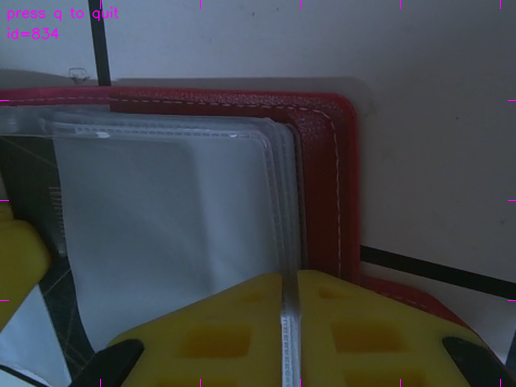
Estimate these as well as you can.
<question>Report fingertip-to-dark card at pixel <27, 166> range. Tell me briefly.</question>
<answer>Estimated at 0.074 meters.</answer>
